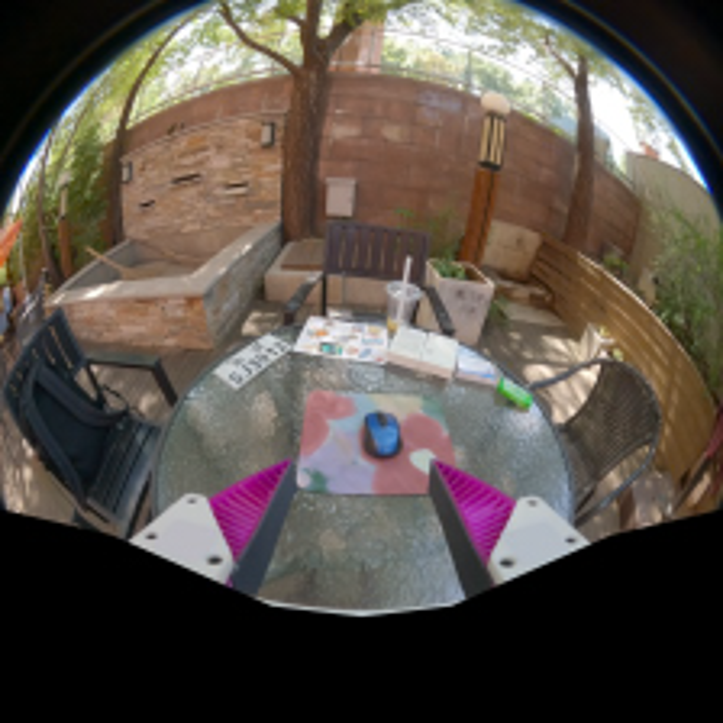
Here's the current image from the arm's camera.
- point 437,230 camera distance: 10.0 feet
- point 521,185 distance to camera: 8.7 feet
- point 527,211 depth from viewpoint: 9.4 feet
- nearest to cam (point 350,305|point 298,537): point 298,537
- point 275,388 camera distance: 1.7 feet
